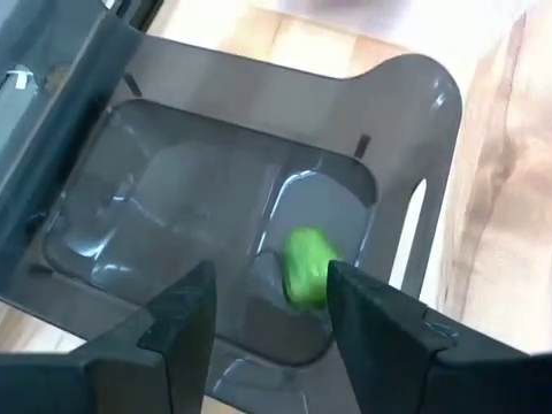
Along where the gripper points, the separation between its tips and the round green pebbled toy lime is 6 cm.
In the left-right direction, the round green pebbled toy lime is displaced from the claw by 2 cm right.
